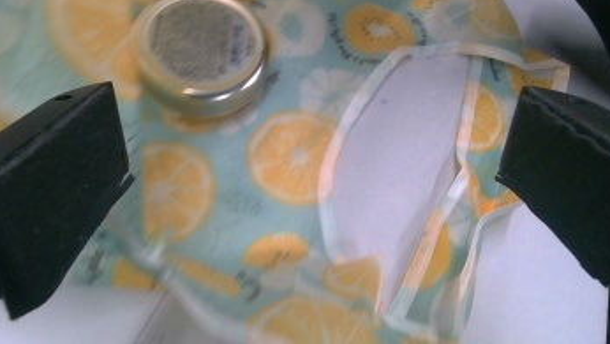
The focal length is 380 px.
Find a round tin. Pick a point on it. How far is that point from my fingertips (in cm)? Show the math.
Where the fingertips would meet: pixel (304, 115), depth ≈ 10.8 cm
Round tin: pixel (203, 41), depth ≈ 19.0 cm
Forward = object depth - fingertip depth = 19.0 - 10.8 = 8.2 cm
Right of the fingertips ≈ -4.6 cm
Down from the fingertips ≈ -4.1 cm
Total distance = sqrt(forward^2 + right^2 + down^2) = sqrt(8.2^2 + (-4.6)^2 + (-4.1)^2) = 10.3 cm
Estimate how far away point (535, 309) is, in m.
0.193
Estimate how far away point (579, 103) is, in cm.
7.4
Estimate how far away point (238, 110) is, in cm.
20.4
